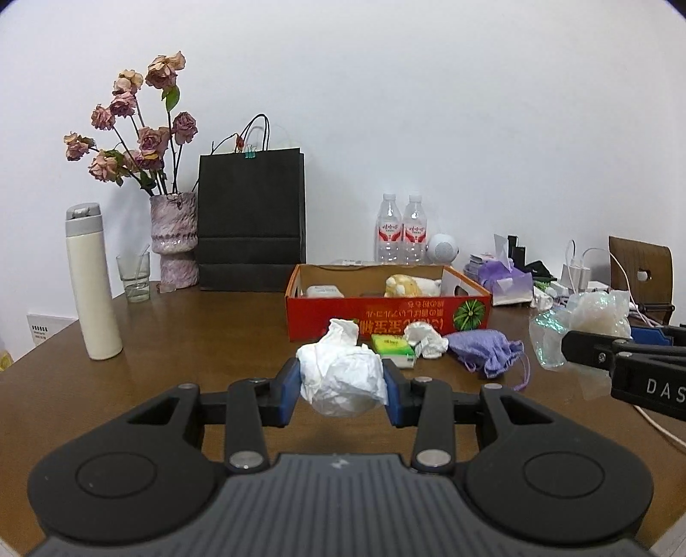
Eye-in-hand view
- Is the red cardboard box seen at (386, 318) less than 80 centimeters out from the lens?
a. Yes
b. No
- a.
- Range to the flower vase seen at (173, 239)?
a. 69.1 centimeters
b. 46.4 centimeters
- a.
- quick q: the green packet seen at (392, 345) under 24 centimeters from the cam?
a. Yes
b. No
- b.
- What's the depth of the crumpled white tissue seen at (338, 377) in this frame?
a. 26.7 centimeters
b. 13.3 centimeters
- b.
